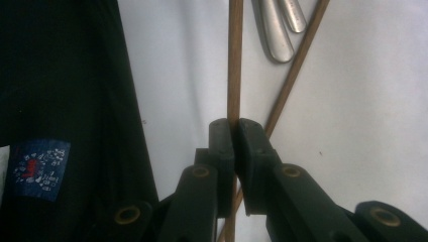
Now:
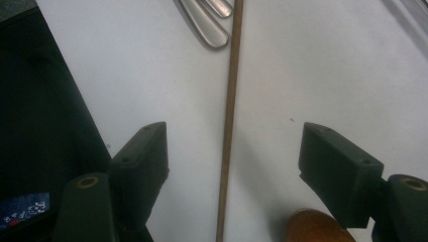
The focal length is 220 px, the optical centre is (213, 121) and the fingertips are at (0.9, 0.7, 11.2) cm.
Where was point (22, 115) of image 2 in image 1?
[59, 56]
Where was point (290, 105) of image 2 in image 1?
[324, 140]
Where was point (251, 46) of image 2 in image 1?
[310, 72]
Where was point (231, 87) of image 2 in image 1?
[278, 105]
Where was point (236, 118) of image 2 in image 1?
[273, 135]
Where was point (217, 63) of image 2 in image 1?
[273, 77]
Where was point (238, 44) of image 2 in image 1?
[300, 65]
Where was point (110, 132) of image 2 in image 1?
[149, 109]
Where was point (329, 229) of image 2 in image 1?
out of view
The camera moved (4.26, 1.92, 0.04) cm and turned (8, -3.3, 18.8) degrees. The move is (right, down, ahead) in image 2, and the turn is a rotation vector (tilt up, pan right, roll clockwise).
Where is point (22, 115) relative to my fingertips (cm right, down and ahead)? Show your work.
In image 1: (59, 56)
Lens distortion: small
Corrected for the turn = (59, 56) rotated by (-8, 3.3, -18.8) degrees = (72, 137)
Shift in x = 72 − 22 = 50 px
Pixels from centre = 72 − 213 = -141 px
Depth = (focal length × move right − pixels from centre × move ahead) ÷ shift = (220 × 4.26 − (-141) × 0.04) ÷ 50 = (937.2 − (-5.64)) ÷ 50 = 942.84 ÷ 50 = 18.9 cm
Right of the camera ≈ -16.6 cm
Down from the camera ≈ -0.5 cm
From the fingertips = (right, down, depth) − fingertips = (-16.6, -0.5, 18.9) − (0.9, 0.7, 11.2) = (-17.5, -1.2, 7.7) cm
Is that point where the fingertips would close? no
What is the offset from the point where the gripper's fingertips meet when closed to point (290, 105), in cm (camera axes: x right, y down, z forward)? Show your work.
In image 1: (324, 140)
Lens distortion: small
Corrected for the turn = (324, 140) rotated by (-8, 3.3, -18.8) degrees = (347, 131)
Shift in x = 347 − 290 = 57 px
Pixels from centre = 347 − 213 = 134 px
Depth = (focal length × move right − pixels from centre × move ahead) ÷ shift = (220 × 4.26 − 134 × 0.04) ÷ 57 = (937.2 − 5.36) ÷ 57 = 931.84 ÷ 57 = 16.3 cm
Right of the camera = (x − centre x) × depth ÷ focal length = (290 − 213) × 16.3 ÷ 220 = 5.7 cm
Down from the camera = (y − centre y) × depth ÷ focal length = (105 − 121) × 16.3 ÷ 220 = -1.2 cm
From the fingertips = (right, down, depth) − fingertips = (5.7, -1.2, 16.3) − (0.9, 0.7, 11.2) = (4.8, -1.9, 5.1) cm
Is that point where the fingertips would close? no
